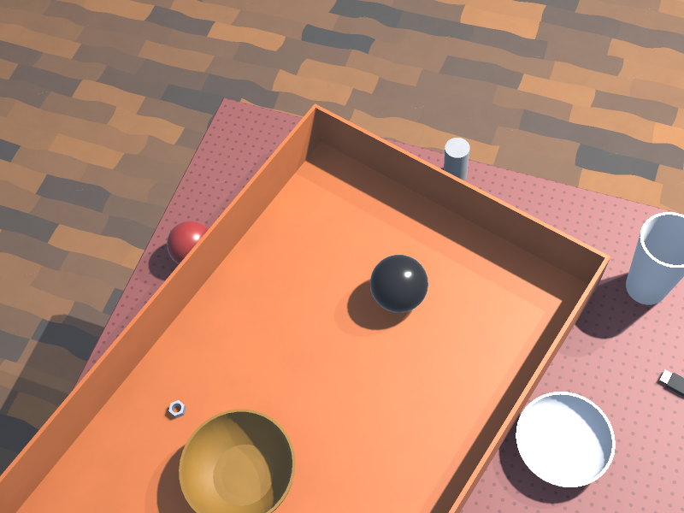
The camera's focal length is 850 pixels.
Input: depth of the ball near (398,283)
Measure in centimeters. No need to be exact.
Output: 95 centimeters.
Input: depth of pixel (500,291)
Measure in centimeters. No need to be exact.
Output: 100 centimeters.
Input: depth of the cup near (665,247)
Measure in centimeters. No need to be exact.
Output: 96 centimeters.
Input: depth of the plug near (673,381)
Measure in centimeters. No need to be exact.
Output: 94 centimeters.
